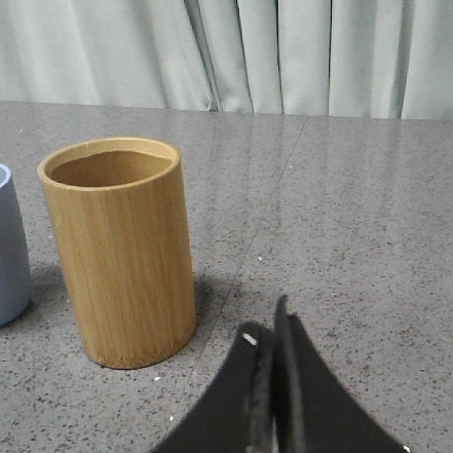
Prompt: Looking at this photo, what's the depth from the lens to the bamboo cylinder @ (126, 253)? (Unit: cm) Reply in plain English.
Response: Seen from the camera, the bamboo cylinder @ (126, 253) lies at a depth of 28.9 cm.

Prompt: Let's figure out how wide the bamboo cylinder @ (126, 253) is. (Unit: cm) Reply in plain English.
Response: From the image, the width of the bamboo cylinder @ (126, 253) is estimated at 7.8 cm.

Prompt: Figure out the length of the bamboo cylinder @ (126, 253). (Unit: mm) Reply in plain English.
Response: End to end, the bamboo cylinder @ (126, 253) spans about 151 mm.

